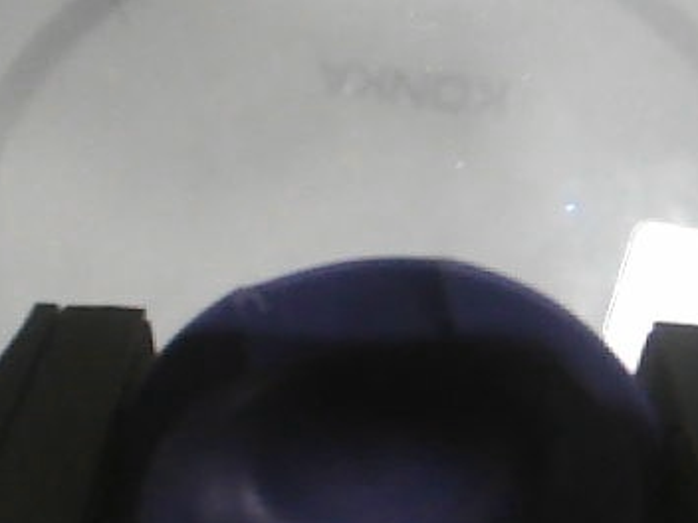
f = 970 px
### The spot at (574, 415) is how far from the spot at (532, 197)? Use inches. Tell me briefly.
Straight line: 3.6 inches.

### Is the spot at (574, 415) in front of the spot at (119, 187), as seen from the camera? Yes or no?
yes

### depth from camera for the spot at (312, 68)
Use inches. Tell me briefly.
Maybe 6.7 inches.

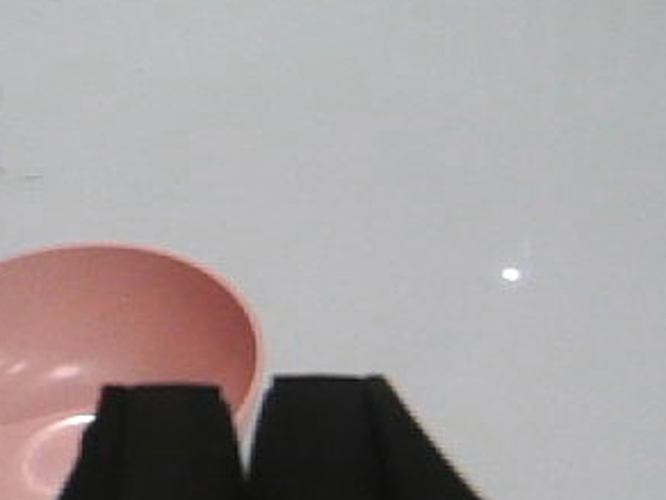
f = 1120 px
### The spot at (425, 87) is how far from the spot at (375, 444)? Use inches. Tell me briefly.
Straight line: 23.2 inches.

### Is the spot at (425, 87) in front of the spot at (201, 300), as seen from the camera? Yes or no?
no

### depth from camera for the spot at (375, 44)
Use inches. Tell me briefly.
Maybe 28.5 inches.

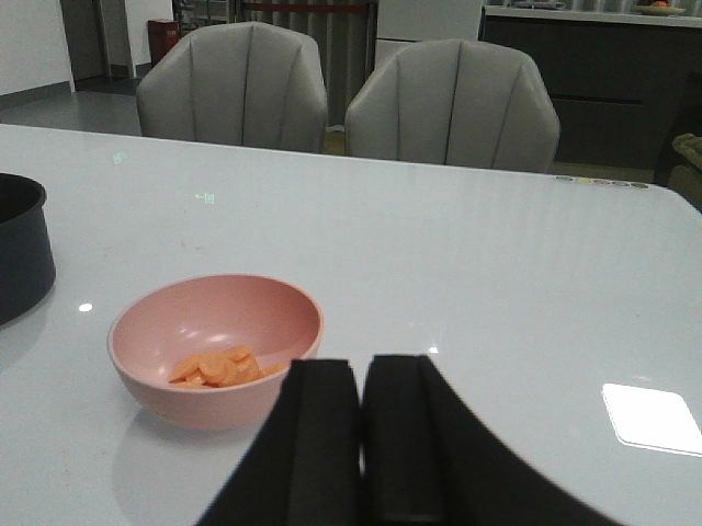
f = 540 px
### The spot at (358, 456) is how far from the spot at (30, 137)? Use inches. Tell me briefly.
Straight line: 40.9 inches.

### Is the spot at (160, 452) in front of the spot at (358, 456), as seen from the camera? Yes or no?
no

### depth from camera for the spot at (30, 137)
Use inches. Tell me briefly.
Maybe 36.9 inches.

